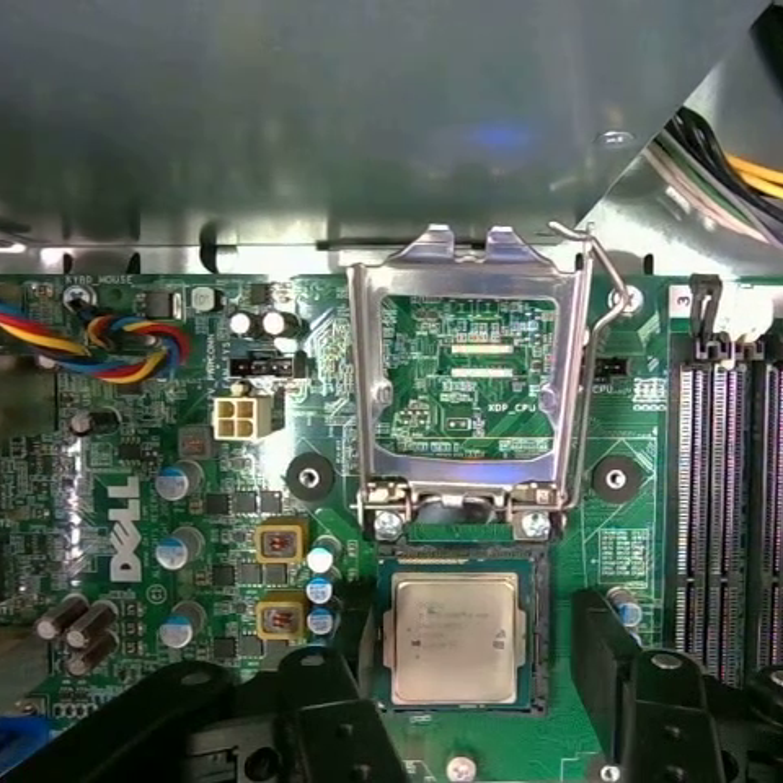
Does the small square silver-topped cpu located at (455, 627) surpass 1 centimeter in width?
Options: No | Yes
Yes
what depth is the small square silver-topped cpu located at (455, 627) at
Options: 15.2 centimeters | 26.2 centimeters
15.2 centimeters
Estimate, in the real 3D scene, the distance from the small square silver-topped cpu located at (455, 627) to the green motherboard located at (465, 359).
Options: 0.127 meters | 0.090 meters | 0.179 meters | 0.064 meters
0.064 meters
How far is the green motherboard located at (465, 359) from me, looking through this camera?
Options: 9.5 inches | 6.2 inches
6.2 inches
